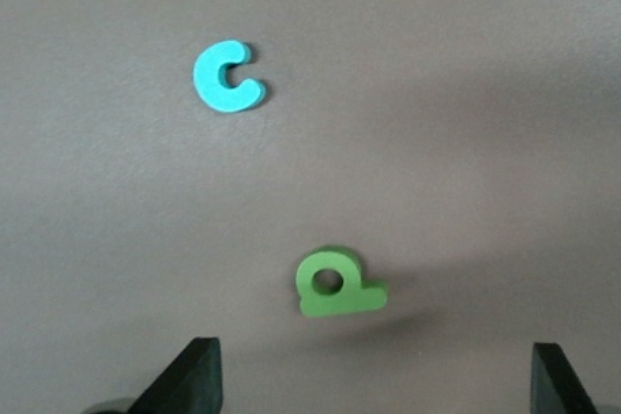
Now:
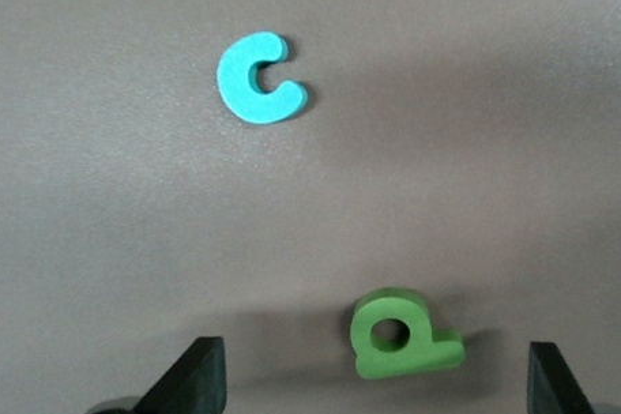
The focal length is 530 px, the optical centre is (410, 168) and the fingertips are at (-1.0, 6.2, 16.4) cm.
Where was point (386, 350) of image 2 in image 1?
[324, 294]
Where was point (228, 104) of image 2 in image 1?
[202, 96]
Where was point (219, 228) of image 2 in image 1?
[194, 195]
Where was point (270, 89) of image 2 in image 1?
[235, 84]
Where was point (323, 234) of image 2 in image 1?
[277, 201]
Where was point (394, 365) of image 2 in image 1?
[330, 306]
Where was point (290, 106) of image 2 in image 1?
[251, 99]
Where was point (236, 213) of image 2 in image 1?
[207, 183]
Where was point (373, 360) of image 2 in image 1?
[314, 302]
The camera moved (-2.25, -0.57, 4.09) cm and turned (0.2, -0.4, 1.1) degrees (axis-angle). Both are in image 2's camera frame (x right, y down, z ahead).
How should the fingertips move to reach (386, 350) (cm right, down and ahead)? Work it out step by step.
Match in image 1: (324, 294)
Lens distortion: small
Corrected for the turn = (324, 294) rotated by (-0.2, 0.4, -1.1) degrees = (330, 297)
Parallax in x = 330 - 386 = -56 px
Pixels from centre = 330 - 410 = -80 px
Depth = (focal length * move right - pixels from centre * move ahead) / parallax = (530 * (-2.25) - (-80) * 4.09) / (-56) = (-1192.5 - (-327.2)) / (-56) = -865.3 / (-56) = 15.5 cm
Right of the camera = (x - centre x) * depth / focal length = (386 - 410) * 15.5 / 530 = -0.7 cm
Down from the camera = (y - centre y) * depth / focal length = (350 - 168) * 15.5 / 530 = 5.3 cm
From the fingertips = (right, down, depth) - fingertips = (-0.7, 5.3, 15.5) - (-1.0, 6.2, 16.4) = (0.3, -0.9, -0.9) cm
Between the fingers? yes
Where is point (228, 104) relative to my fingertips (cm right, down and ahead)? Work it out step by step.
Match in image 1: (202, 96)
Lens distortion: small
Corrected for the turn = (202, 96) rotated by (-0.2, 0.4, -1.1) degrees = (205, 102)
Parallax in x = 205 - 228 = -23 px
Pixels from centre = 205 - 410 = -205 px
Depth = (focal length * move right - pixels from centre * move ahead) / parallax = (530 * (-2.25) - (-205) * 4.09) / (-23) = (-1192.5 - (-838.45)) / (-23) = -354.05 / (-23) = 15.4 cm
Right of the camera = (x - centre x) * depth / focal length = (228 - 410) * 15.4 / 530 = -5.3 cm
Down from the camera = (y - centre y) * depth / focal length = (104 - 168) * 15.4 / 530 = -1.9 cm
From the fingertips = (right, down, depth) - fingertips = (-5.3, -1.9, 15.4) - (-1.0, 6.2, 16.4) = (-4.3, -8.1, -1.0) cm
Between the fingers? no
